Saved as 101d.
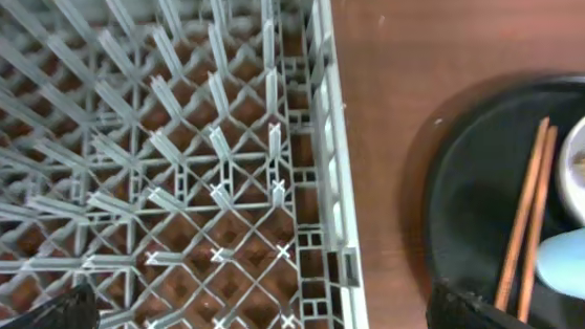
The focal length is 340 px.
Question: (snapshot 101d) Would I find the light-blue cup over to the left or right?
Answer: right

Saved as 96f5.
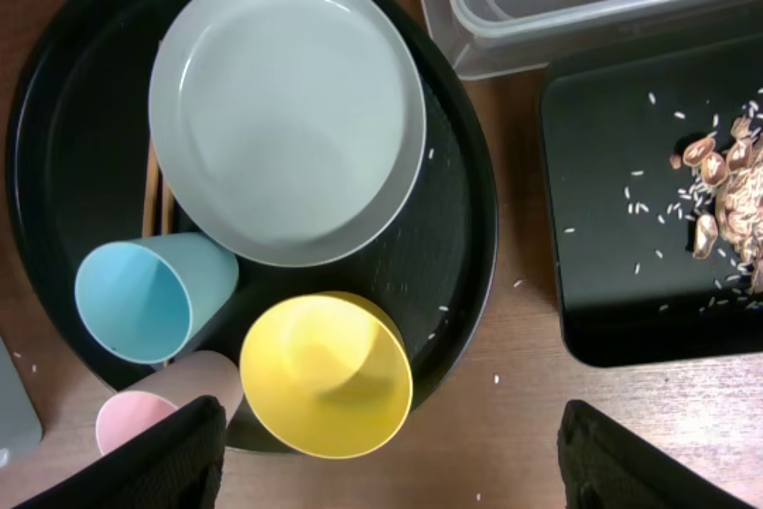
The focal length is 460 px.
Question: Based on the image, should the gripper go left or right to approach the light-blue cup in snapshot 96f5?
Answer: left

